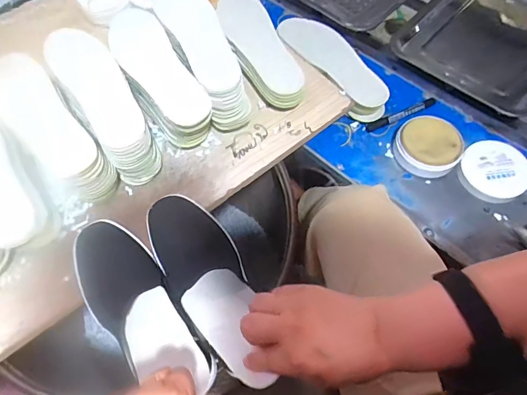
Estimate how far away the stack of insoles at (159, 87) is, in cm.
62.6
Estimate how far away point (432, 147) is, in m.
0.641
